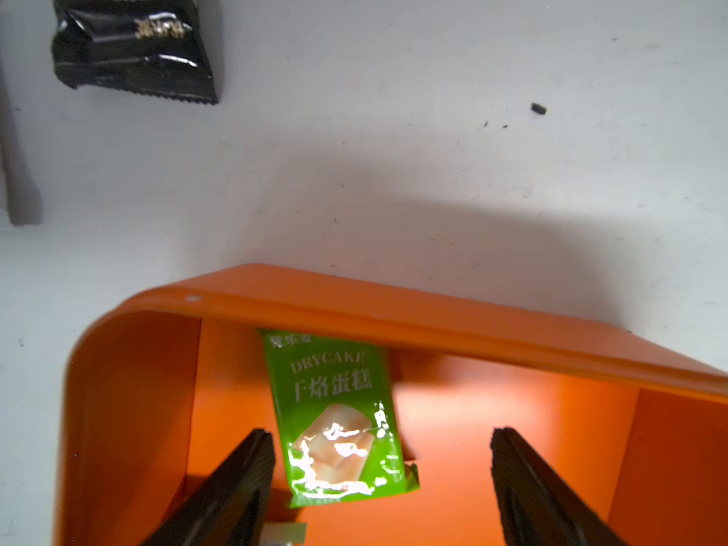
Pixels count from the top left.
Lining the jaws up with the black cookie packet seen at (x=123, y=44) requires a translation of 0.090 meters left and 0.105 meters up.
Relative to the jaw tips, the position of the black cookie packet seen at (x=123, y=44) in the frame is higher.
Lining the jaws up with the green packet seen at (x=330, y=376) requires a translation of 0.020 meters left and 0.004 meters up.
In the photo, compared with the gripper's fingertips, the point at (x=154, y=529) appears lower.
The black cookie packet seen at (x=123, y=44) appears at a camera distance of 0.106 meters.
